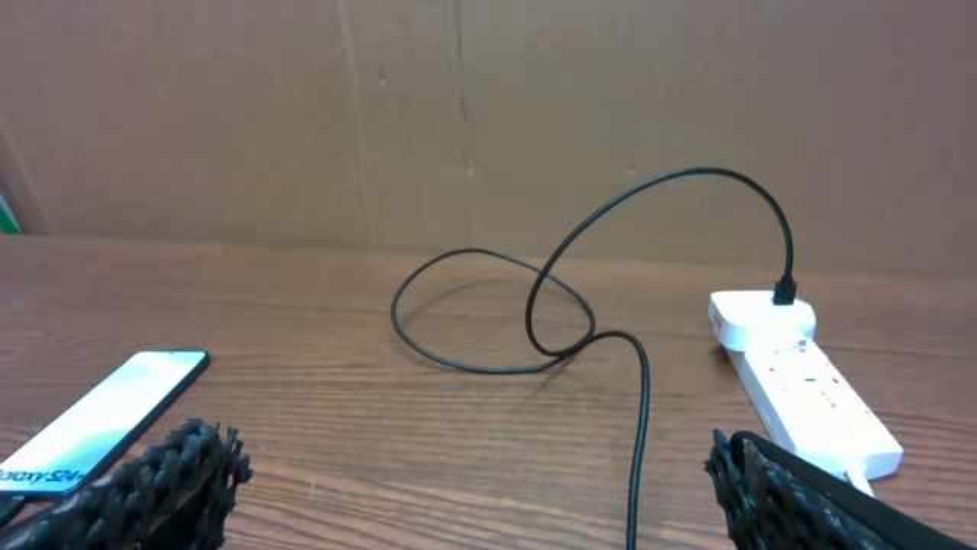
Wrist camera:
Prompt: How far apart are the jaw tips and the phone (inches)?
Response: 15.7 inches

